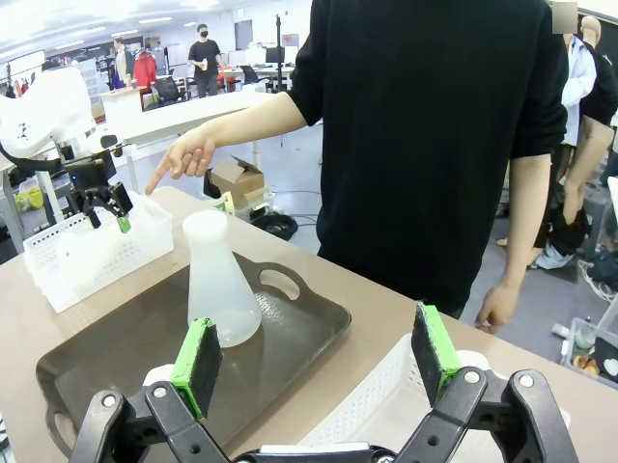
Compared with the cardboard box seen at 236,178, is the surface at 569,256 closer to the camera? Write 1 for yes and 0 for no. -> 1
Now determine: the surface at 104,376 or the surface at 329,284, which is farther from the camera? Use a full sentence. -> Comparing the surface at 329,284 and the surface at 104,376, the more distant object is the surface at 329,284.
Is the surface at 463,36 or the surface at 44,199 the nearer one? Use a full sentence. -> Depth-wise, of the surface at 463,36 and the surface at 44,199, the nearer is the surface at 463,36.
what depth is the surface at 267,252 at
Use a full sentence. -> The camera is separated from the surface at 267,252 by 0.643 meters.
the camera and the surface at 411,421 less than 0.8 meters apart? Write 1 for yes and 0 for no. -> 1
